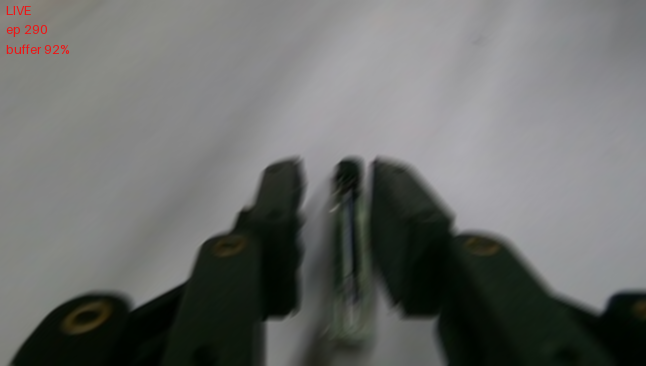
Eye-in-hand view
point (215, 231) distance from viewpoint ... 11.1 centimetres
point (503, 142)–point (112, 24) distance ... 16.3 centimetres
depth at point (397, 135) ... 13.1 centimetres
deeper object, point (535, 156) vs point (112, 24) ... Point (112, 24)
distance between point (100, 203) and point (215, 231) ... 3.9 centimetres
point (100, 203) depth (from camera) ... 11.3 centimetres
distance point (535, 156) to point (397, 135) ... 4.9 centimetres
